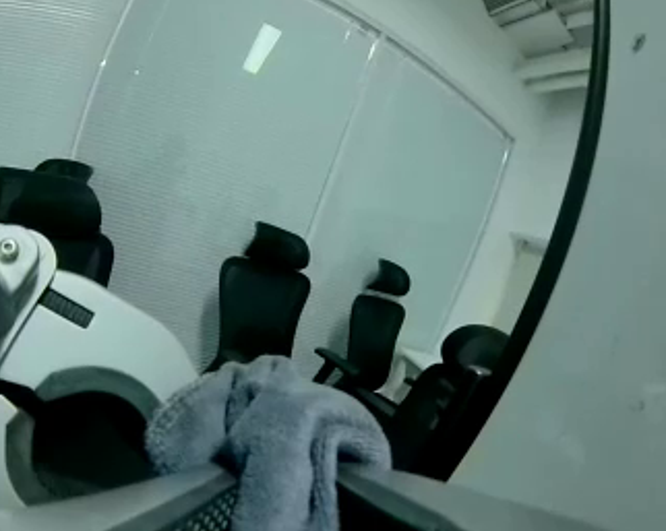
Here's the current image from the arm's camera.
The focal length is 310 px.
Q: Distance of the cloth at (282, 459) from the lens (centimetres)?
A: 7
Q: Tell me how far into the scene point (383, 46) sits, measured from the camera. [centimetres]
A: 146
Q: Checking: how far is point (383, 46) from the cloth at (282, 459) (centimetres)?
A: 183
